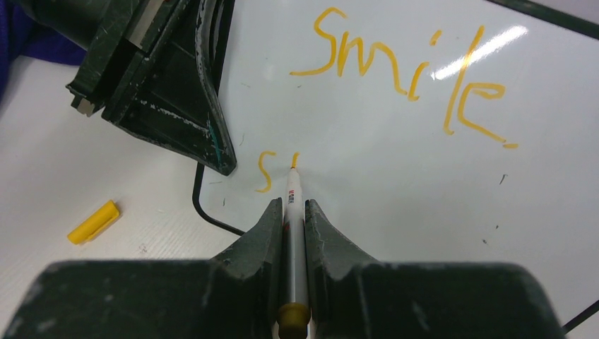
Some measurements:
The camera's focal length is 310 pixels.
I want the one farther from the camera, point 164,65 or point 299,232.
point 164,65
Depth estimate for point 511,28, please.
17 centimeters
What distance is point 364,114 from the camera at?
21 centimeters
Tell me the distance between the camera and point 170,157.
29 centimeters
Checking: how far is point 22,155 from my camera right now?
27 centimeters
Check whether the distance from the camera to point 517,89 is below 29 centimeters. Answer yes or no.
yes
How long would a straight line from point 299,232 to point 170,157 be?
21 centimeters
